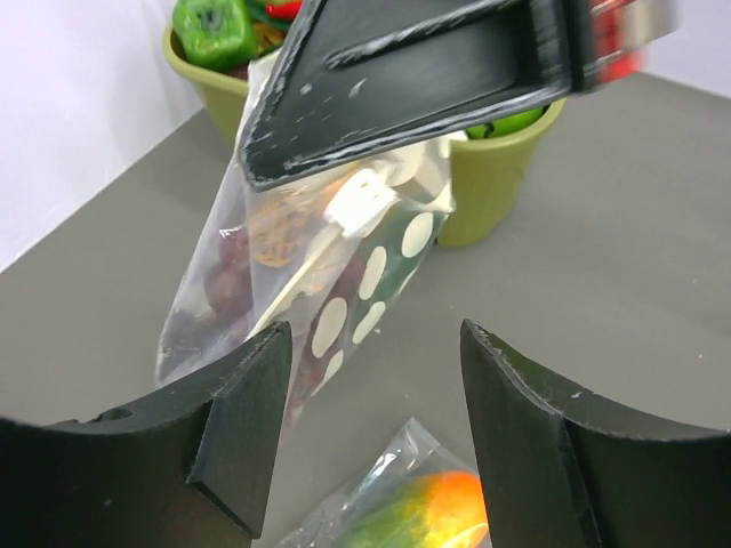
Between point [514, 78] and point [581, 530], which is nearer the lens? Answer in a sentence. Looking at point [581, 530] and point [514, 78], the camera sits closer to point [581, 530].
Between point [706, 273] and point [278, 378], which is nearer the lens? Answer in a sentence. Looking at point [278, 378] and point [706, 273], the camera sits closer to point [278, 378].
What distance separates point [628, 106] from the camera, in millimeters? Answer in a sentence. The distance between the camera and point [628, 106] comes out to 570 mm.
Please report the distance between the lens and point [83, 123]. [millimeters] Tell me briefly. Point [83, 123] is at a depth of 508 mm.
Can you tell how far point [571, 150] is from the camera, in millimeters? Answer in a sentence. Seen from the camera, point [571, 150] lies at a depth of 540 mm.
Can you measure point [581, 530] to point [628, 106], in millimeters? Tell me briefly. distance from point [581, 530] to point [628, 106] is roughly 642 mm
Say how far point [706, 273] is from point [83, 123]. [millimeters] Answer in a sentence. Point [83, 123] lies at a distance from point [706, 273] of about 695 mm.
